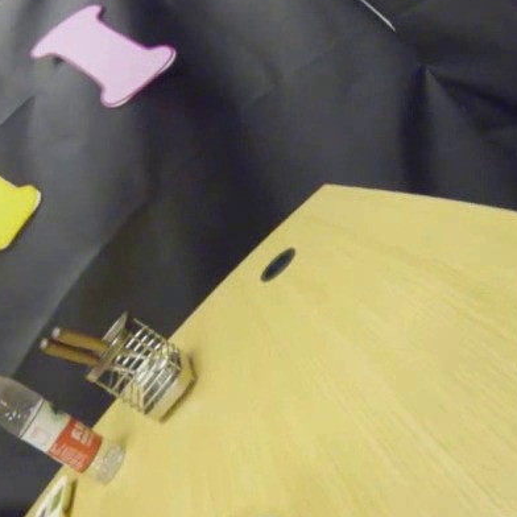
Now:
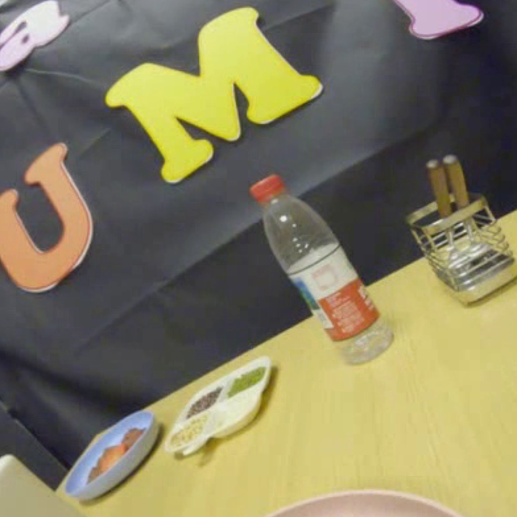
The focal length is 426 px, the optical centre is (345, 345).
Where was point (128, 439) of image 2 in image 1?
out of view
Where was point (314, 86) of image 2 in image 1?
[33, 195]
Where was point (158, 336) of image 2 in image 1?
[7, 456]
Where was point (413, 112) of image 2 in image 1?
[122, 192]
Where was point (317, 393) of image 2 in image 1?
[87, 515]
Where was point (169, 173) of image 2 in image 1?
out of view
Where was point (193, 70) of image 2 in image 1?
out of view
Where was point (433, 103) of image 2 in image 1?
[139, 174]
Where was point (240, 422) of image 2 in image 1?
out of view
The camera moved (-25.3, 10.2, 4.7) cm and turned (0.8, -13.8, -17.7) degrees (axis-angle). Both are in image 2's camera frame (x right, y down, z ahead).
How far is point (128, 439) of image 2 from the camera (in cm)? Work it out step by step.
Same point in image 1: out of view, so can't triangulate
Depth by eye ~ 60.8 cm
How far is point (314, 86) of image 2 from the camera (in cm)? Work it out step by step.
Same point in image 1: (33, 195)
Lens distortion: too large to triangulate
Depth by eye ~ 64.5 cm
